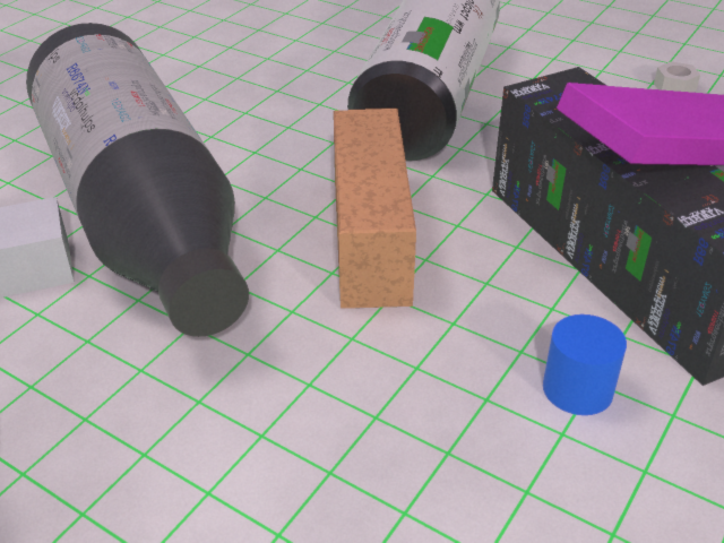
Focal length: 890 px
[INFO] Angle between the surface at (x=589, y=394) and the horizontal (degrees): 90°
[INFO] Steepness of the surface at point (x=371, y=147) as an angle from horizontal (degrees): 0°
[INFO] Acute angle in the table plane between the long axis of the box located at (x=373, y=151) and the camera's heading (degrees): 3°
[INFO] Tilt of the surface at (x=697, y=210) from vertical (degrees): 90°
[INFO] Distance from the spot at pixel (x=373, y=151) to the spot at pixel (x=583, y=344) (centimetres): 12.4 cm
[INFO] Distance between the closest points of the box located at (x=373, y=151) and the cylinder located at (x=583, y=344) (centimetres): 5.9 cm
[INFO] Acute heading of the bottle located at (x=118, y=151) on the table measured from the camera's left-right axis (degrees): 64°
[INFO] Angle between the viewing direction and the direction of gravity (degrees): 50°
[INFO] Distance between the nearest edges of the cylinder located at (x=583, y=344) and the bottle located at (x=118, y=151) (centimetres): 10.7 cm
